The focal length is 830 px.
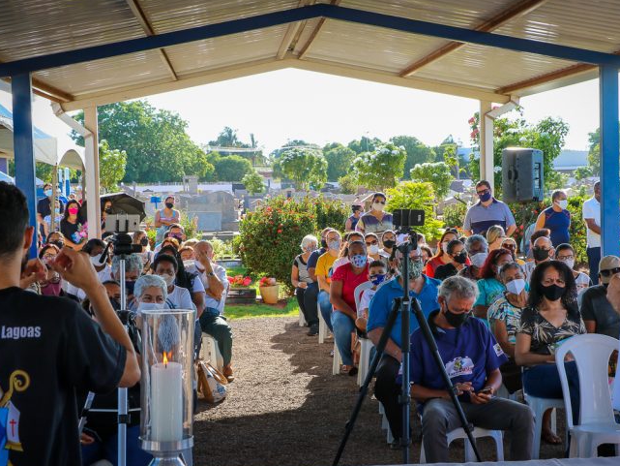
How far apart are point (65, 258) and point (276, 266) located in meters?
12.9

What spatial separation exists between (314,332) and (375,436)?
192 inches

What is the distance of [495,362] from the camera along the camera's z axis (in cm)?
531

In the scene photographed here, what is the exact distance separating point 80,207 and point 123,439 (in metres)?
11.1

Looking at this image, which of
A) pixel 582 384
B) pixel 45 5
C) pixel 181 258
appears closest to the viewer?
pixel 582 384

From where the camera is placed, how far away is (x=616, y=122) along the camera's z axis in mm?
9392

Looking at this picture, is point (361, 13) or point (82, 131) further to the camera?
point (82, 131)

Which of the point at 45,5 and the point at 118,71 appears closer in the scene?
the point at 45,5

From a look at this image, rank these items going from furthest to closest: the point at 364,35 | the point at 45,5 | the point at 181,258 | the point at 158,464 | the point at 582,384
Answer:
the point at 364,35 → the point at 181,258 → the point at 45,5 → the point at 582,384 → the point at 158,464

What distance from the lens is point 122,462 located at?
12.8 ft

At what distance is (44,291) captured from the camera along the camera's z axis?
7.67 meters

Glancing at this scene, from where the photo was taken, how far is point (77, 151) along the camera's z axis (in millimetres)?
12711

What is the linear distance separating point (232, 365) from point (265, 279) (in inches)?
229

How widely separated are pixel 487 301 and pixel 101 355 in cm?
544

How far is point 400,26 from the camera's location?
8.92 metres

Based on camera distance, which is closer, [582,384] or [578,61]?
[582,384]

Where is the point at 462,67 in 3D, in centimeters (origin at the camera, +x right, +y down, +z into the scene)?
(221, -239, 1186)

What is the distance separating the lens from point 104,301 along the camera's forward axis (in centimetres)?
208

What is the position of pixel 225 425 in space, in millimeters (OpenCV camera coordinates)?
(-656, 1507, 6546)

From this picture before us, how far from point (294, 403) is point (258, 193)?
181 ft

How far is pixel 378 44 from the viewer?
1135 centimetres

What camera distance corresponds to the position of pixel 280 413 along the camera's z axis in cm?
693

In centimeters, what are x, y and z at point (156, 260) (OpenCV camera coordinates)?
(-133, 23, 726)
